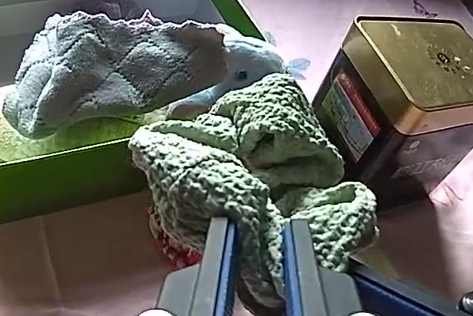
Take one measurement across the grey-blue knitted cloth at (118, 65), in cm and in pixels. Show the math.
True size ≈ 7.0 cm
Opposite edges: (108, 15), (130, 117)
Apparent size = √((130 − 108)² + (117 − 15)²) = 104 px
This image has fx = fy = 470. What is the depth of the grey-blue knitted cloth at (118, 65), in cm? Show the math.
Depth = focal length × true size ÷ apparent size = 470 × 7.0 ÷ 104 = 31.6 cm
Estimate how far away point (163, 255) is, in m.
0.32
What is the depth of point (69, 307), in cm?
26.8
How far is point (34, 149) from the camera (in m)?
0.29
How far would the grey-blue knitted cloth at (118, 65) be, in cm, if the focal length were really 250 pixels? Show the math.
Depth = focal length × true size ÷ apparent size = 250 × 7.0 ÷ 104 = 16.8 cm
